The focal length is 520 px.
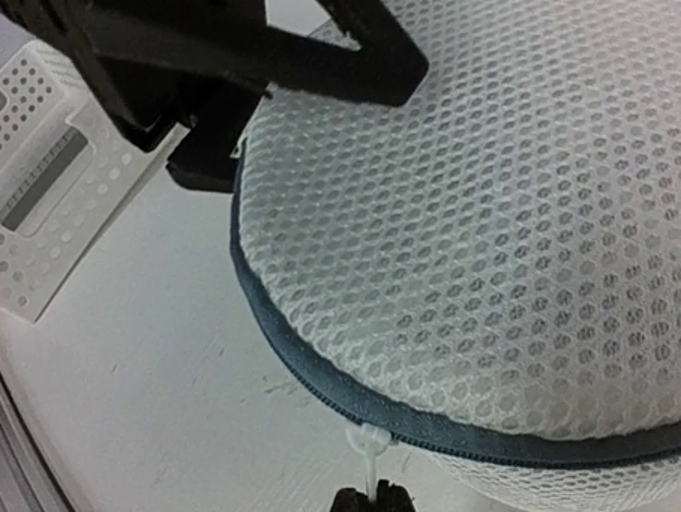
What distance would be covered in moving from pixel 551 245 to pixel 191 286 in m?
0.26

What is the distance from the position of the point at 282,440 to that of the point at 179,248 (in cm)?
15.2

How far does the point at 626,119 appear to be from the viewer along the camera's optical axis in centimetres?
9.6

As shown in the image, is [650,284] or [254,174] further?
[254,174]

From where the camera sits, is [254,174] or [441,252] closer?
[441,252]

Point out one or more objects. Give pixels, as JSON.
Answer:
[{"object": "dark blue-grey zipper band", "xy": [338, 397]}]

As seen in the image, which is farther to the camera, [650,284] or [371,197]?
[371,197]

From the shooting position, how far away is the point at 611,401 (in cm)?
6.9

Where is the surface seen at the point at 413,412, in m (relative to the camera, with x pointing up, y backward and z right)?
(-0.026, -0.082, 0.012)

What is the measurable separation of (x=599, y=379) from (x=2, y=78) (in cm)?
62.5

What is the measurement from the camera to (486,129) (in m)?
0.11

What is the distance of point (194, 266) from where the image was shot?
31.3 centimetres

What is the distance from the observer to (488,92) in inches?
4.50

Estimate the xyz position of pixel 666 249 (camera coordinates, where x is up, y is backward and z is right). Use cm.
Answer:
(0.1, -7.9, 5.8)

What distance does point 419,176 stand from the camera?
10.9 cm

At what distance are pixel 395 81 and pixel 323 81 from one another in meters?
0.02

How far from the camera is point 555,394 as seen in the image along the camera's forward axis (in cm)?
7.4

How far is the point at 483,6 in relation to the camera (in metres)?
0.13
